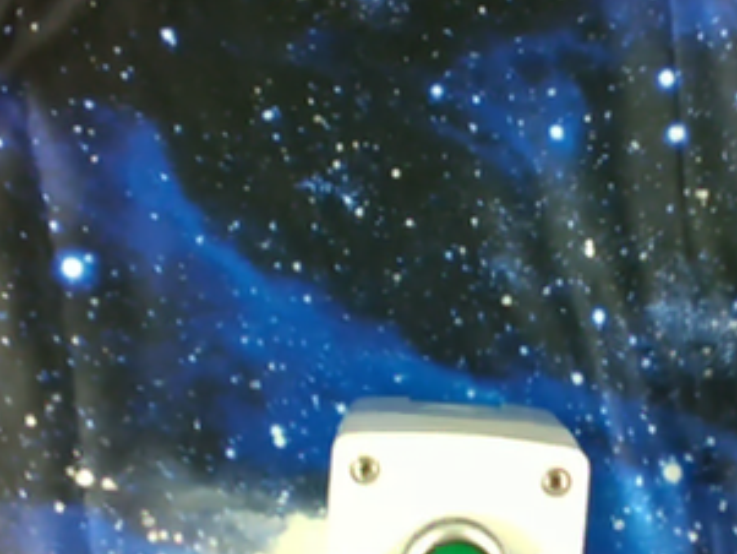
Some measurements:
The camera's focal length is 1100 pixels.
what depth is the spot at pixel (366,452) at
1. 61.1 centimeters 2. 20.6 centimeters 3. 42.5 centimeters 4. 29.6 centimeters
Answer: 4
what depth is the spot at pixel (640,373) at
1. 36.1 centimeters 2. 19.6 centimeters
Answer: 1
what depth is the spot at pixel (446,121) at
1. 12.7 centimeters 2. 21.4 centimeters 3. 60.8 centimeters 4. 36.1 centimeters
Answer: 4
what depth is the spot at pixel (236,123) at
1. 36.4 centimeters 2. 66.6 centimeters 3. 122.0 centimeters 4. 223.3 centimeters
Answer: 1
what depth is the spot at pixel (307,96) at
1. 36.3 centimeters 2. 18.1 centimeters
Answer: 1
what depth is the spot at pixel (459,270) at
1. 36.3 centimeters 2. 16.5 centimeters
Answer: 1
